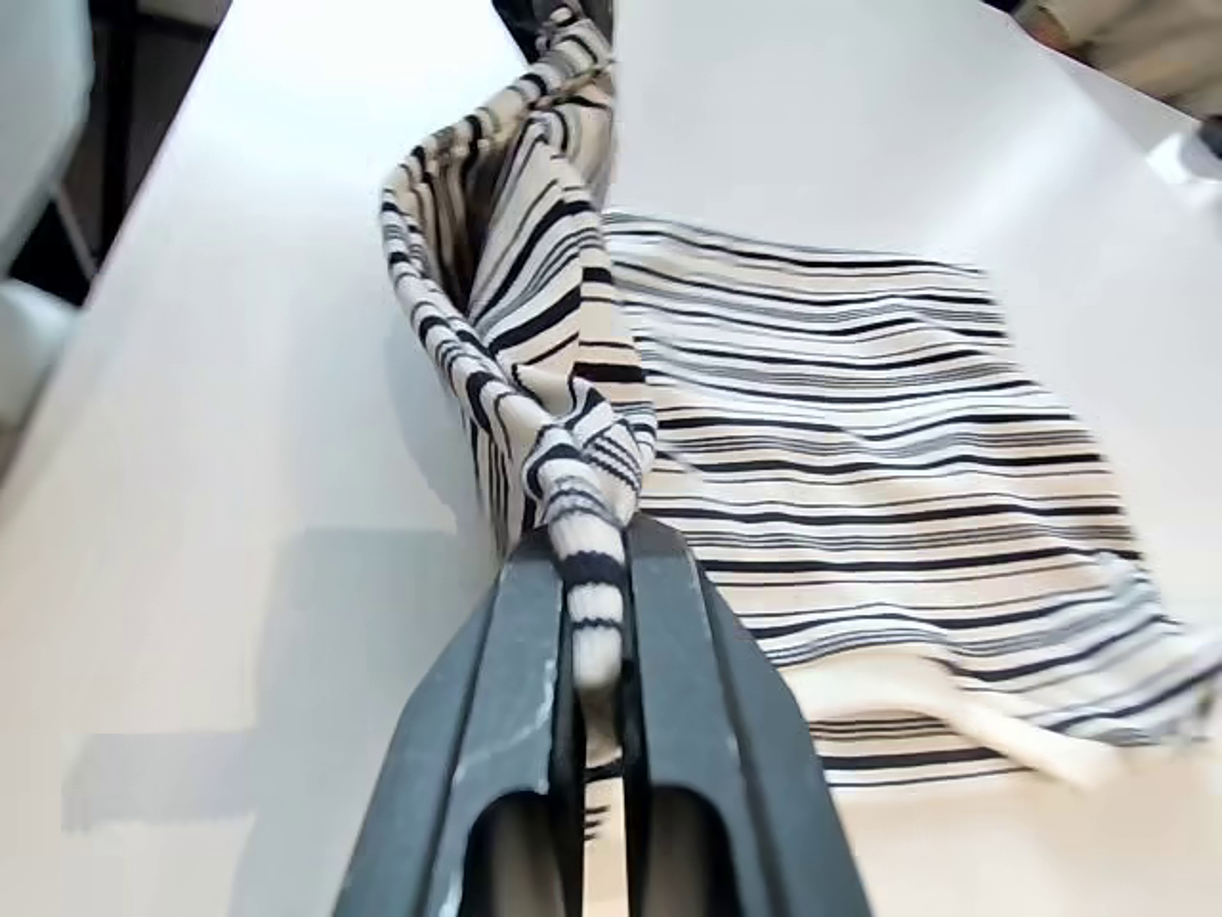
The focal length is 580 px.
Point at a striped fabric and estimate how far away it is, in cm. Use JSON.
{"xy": [905, 516], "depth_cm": 21.4}
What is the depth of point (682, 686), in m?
0.062
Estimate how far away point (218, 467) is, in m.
0.167
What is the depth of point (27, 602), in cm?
13.6
